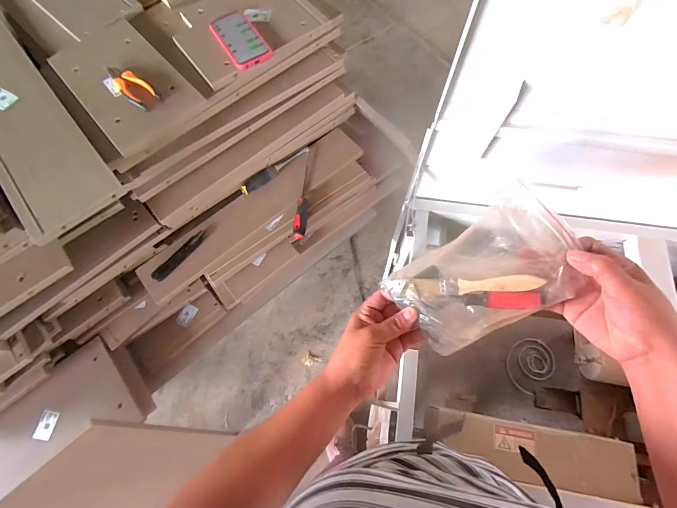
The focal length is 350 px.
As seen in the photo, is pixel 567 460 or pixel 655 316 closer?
pixel 655 316

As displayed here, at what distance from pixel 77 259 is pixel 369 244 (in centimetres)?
101.2

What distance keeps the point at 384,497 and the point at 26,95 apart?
0.964 meters

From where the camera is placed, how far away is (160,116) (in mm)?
694

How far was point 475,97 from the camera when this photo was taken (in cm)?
44.0

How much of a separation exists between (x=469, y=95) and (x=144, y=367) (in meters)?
0.968

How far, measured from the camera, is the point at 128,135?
2.172ft

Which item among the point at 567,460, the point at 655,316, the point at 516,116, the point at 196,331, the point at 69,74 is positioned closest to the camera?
the point at 655,316

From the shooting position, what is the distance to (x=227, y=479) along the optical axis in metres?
0.335

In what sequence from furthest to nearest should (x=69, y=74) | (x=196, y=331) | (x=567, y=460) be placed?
(x=196, y=331)
(x=69, y=74)
(x=567, y=460)

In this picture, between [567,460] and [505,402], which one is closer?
[567,460]

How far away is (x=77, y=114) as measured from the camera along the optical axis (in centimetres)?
68.1

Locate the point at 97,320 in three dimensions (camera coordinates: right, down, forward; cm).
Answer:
(-61.8, 17.0, 88.6)

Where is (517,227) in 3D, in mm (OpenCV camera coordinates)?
(196, -29, 377)

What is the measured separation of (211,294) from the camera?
3.233 ft

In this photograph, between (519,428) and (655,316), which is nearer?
(655,316)

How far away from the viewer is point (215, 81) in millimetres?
711

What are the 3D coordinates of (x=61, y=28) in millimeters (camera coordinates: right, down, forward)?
(-640, -520, 797)

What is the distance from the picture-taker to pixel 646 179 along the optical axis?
2.494ft

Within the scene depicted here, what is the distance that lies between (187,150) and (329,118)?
0.378m

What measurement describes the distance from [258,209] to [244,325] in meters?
0.656

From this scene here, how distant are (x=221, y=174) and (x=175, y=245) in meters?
0.208

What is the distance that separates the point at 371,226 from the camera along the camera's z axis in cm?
145.2
